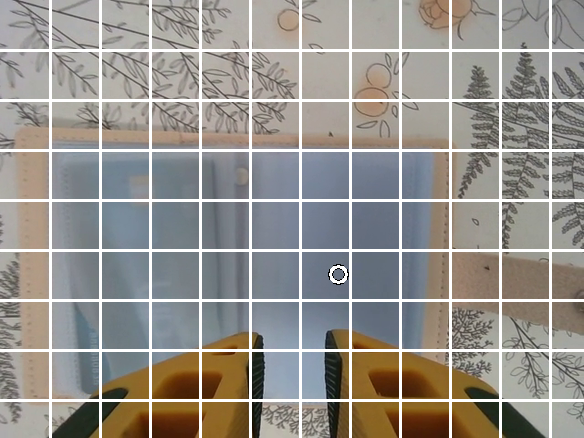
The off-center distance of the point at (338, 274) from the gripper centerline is 17 mm right.
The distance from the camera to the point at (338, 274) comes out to 138 mm.
